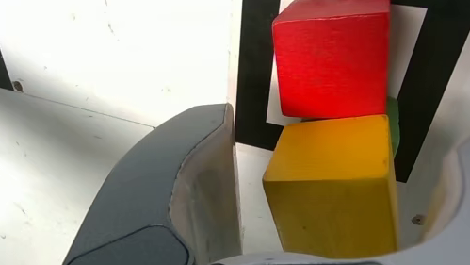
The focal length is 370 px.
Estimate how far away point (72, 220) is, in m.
0.330
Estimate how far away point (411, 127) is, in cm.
17.8
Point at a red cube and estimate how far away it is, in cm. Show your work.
Location: (332, 56)
Opposite edges: (274, 55), (388, 55)
Size in pixels = 388 - 274 = 114 px
True size ≈ 4.0 cm
Distance = focal length · true size / size in pixels = 370 · 4.0 / 114 = 13.0 cm
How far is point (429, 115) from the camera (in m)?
0.172
